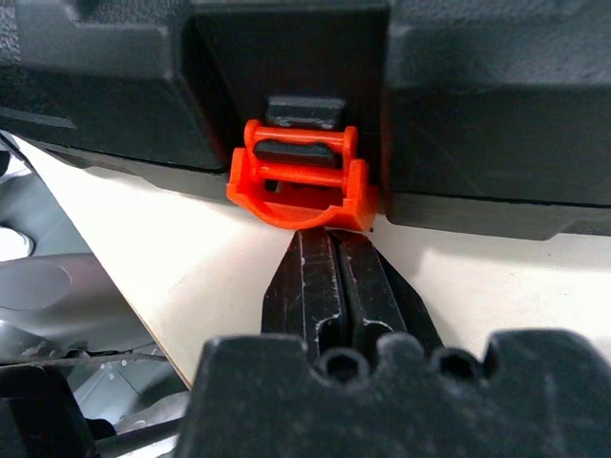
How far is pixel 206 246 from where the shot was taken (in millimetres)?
115

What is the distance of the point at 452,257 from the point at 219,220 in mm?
68

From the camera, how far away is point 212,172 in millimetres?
81

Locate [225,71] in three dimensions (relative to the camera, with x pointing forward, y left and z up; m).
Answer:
(0.066, 0.014, 0.027)

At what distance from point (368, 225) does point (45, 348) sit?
312mm

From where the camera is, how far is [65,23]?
6.2cm

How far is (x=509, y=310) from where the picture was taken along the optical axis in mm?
87

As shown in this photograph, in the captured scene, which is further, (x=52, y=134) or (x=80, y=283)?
(x=80, y=283)

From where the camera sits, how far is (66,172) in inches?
5.69

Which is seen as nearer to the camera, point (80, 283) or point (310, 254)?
point (310, 254)

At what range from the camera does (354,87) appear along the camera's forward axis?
63 millimetres

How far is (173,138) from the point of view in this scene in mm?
73

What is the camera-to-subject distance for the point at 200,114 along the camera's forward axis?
6.6 centimetres

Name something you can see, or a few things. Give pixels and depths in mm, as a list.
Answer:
- latch [301, 181]: 75 mm

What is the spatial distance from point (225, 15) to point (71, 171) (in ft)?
0.388

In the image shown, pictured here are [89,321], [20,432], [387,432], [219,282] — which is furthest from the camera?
[89,321]

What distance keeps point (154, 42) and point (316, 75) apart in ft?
0.085

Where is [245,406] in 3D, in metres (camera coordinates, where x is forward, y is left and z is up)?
(0.040, 0.006, -0.020)
